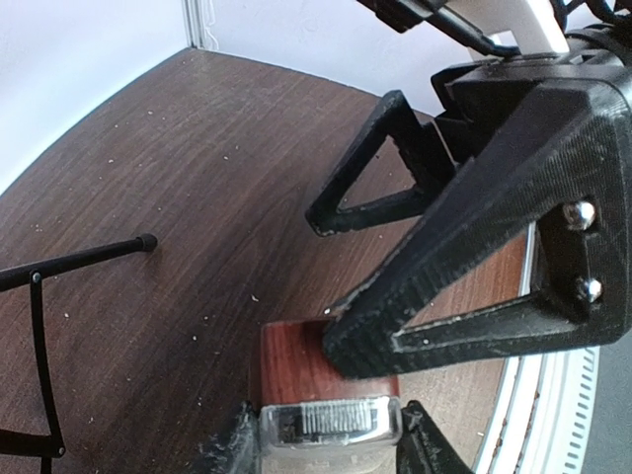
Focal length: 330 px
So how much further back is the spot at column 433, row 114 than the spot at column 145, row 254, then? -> ~219 mm
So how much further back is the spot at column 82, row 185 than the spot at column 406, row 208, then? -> ~196 mm
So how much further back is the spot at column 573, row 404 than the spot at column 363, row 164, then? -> ~102 mm
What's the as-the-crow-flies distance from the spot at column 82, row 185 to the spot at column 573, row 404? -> ~646 mm
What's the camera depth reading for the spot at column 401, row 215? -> ~167 mm
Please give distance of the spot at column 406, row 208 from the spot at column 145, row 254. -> ~278 mm
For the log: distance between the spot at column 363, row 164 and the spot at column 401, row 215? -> ~34 mm
